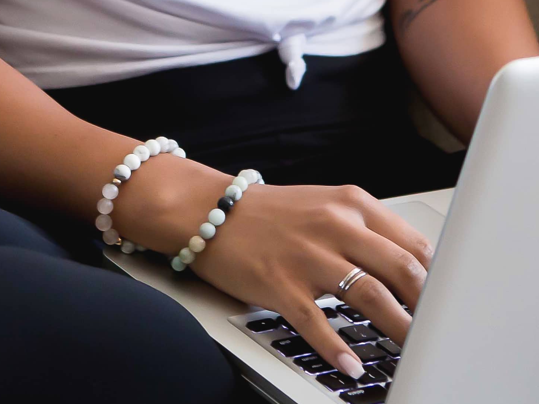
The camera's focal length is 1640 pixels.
### From where this photo was taken, how far away is the white beaded bracelet seen at 125,176 (metres)? Format: JSON
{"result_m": 0.968}

### Range to the laptop keyboard (metres)? Format: JSON
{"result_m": 0.855}

### What's the physical length of the white beaded bracelet seen at 125,176 (metres)? Format: JSON
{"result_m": 0.072}

### Tell me how far it is between the white beaded bracelet seen at 125,176 and the laptop keyboard seen at 327,372. Give it in metres. Format: JSON
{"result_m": 0.198}

